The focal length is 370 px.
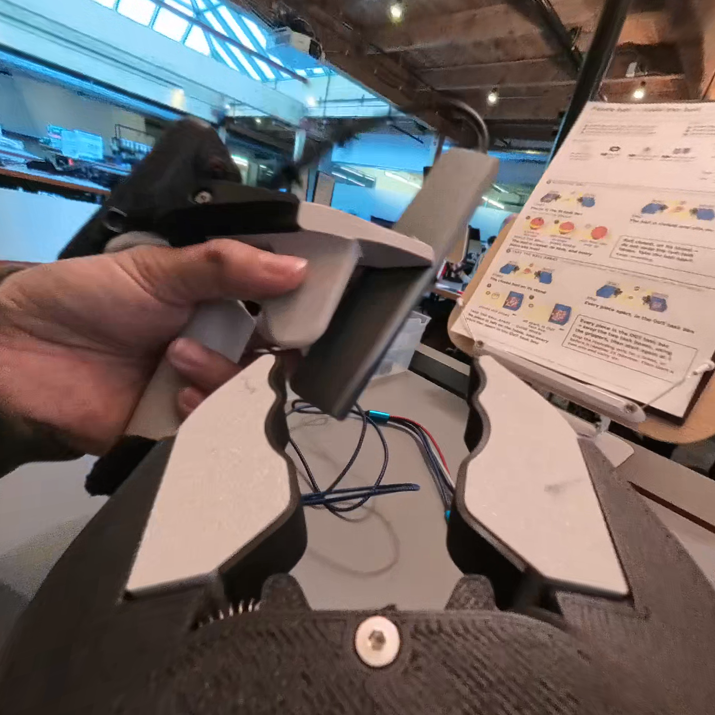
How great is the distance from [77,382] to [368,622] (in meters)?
0.15

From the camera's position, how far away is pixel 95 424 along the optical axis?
0.15 metres

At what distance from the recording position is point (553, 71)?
5067mm

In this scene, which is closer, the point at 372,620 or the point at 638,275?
the point at 372,620

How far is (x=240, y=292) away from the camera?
5.75 inches

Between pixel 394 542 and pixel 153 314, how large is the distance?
234mm

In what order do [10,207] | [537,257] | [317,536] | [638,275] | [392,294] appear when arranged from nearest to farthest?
1. [392,294]
2. [317,536]
3. [638,275]
4. [537,257]
5. [10,207]

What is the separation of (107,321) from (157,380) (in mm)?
28

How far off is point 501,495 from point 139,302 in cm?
14.2

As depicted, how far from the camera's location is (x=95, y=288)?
14.3cm

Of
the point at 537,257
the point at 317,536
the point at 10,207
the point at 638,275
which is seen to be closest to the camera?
the point at 317,536

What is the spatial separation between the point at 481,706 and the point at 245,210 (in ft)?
0.52

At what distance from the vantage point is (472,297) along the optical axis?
0.55m

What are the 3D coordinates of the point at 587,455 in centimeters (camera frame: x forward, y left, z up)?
(8.1, -5.2, -2.2)

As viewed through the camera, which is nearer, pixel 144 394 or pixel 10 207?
pixel 144 394

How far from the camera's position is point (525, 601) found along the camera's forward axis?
6.1cm

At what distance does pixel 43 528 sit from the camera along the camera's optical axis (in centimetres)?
23.8

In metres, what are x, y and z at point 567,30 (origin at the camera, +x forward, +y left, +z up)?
(4.136, -2.274, 3.503)

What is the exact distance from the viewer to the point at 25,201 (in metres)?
1.19

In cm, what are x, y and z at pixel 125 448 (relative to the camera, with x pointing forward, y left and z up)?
(14.2, 8.5, -3.4)

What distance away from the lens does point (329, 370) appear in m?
0.15

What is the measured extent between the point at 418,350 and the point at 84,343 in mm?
689
